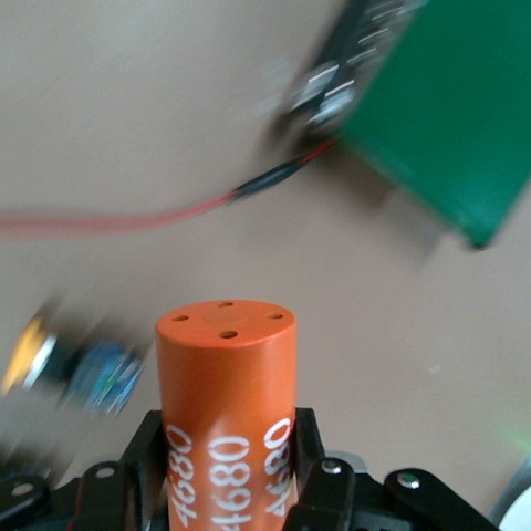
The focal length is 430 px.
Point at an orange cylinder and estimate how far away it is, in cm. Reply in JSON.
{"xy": [226, 351], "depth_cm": 11.4}
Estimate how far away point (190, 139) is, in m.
0.295
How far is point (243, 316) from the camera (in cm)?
13.9
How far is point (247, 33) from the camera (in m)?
0.289
